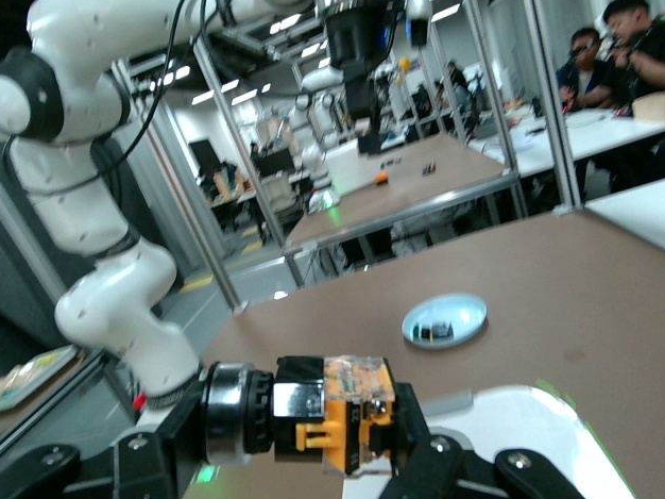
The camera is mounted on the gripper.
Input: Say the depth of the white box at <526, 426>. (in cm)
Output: 39.9 cm.
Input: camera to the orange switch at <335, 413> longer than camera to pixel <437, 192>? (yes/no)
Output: no
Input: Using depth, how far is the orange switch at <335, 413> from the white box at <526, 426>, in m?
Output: Roughly 0.351 m in a straight line.
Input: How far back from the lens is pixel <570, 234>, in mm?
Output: Approximately 1090 mm.
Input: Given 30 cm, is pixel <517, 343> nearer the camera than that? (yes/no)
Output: no
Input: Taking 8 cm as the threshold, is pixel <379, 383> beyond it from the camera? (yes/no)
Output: yes
